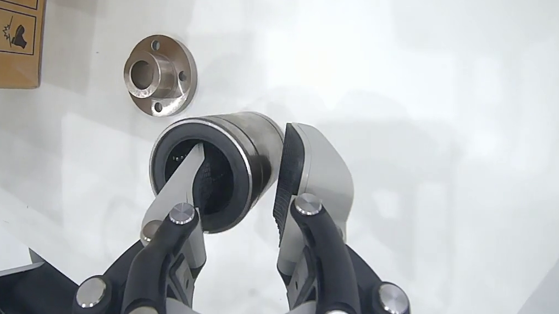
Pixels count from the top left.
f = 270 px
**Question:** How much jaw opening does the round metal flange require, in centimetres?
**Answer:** 4.7

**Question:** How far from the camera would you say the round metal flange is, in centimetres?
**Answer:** 16.9

